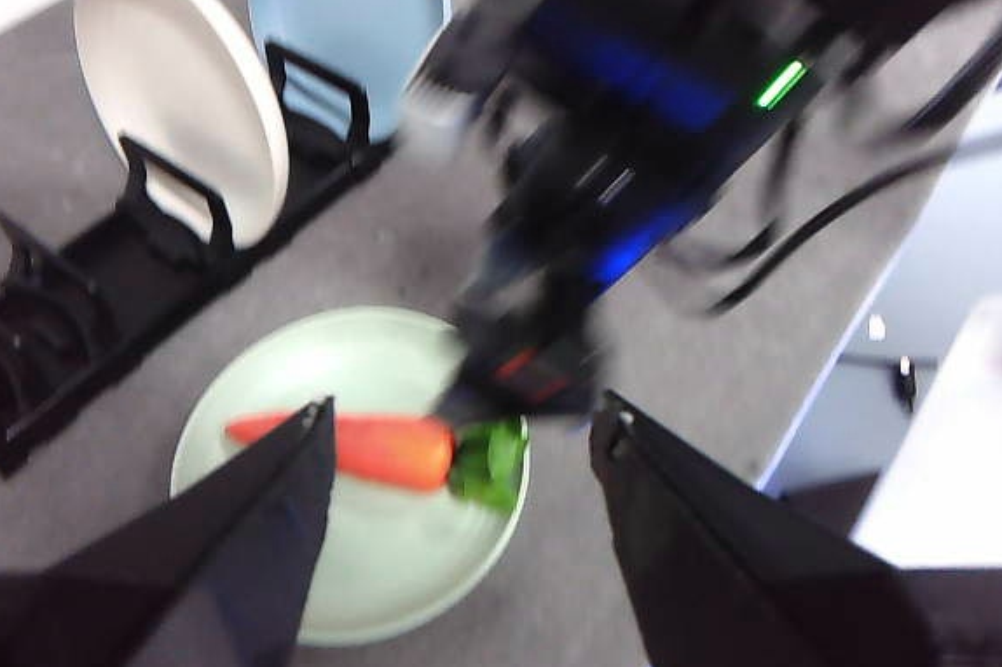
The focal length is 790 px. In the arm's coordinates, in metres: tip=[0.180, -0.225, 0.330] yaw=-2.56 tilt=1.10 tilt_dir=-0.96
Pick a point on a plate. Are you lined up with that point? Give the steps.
Plate: at (404, 365)
Where the gripper would land if lowered straight down: below the image
Offset right in the image ≈ -0.055 m
Offset up in the image ≈ 0.224 m
Image right, in the arm's axes = (cos(yaw), sin(yaw)) = (cos(-2.56), sin(-2.56)) = (-0.836, -0.549)
Image up, in the arm's axes = (-sin(yaw), cos(yaw)) = (0.549, -0.836)
Move = offset right × image right + offset up × image up = -0.055 × (-0.836, -0.549) + 0.224 × (0.549, -0.836) = (0.169, -0.157) m
New position = tip + move = (0.180, -0.225) + (0.169, -0.157) = (0.349, -0.382) m
Length of the move = √(0.169² + (-0.157)²) = 0.231 m
Lined up (within 0.02 m)? 0.231 ≥ 0.02, so no
